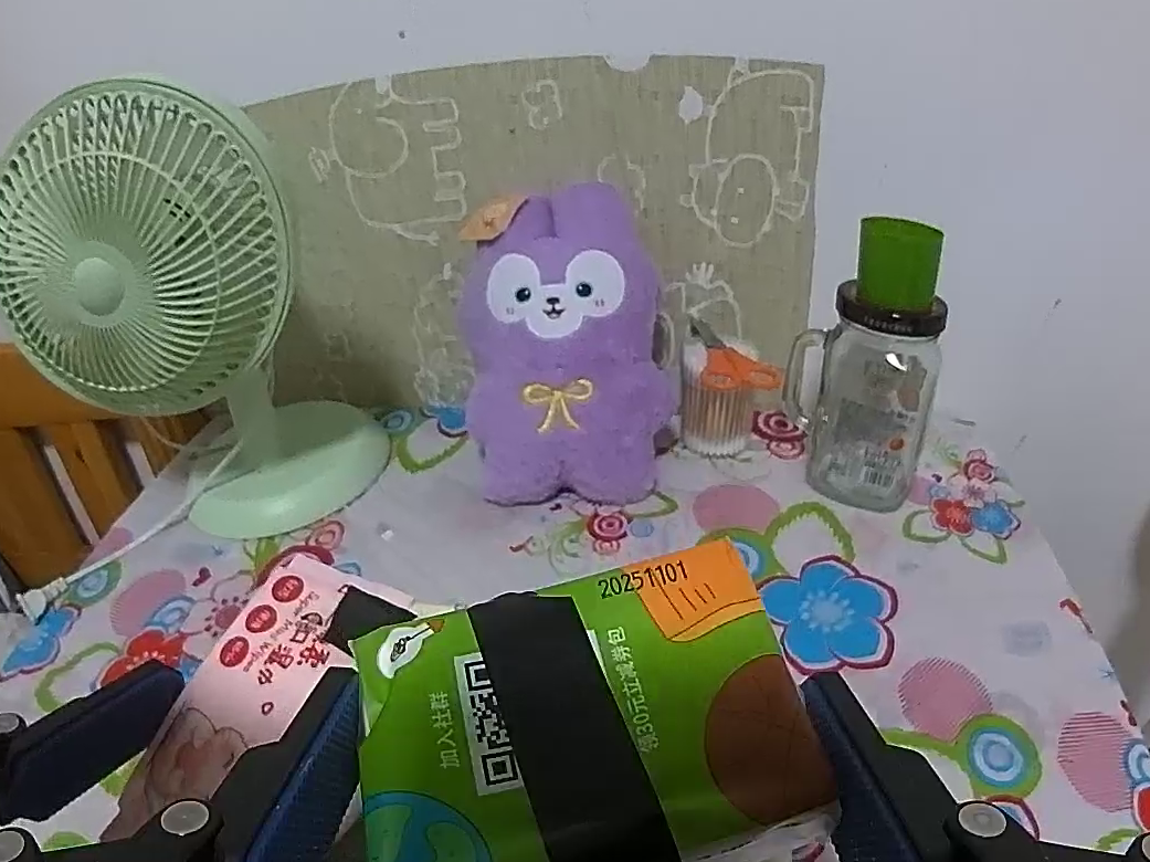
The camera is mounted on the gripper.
the purple plush toy grip opening:
0.119 metres.
distance camera to the green desk fan:
0.284 metres.
the purple plush toy camera depth:
0.425 metres.
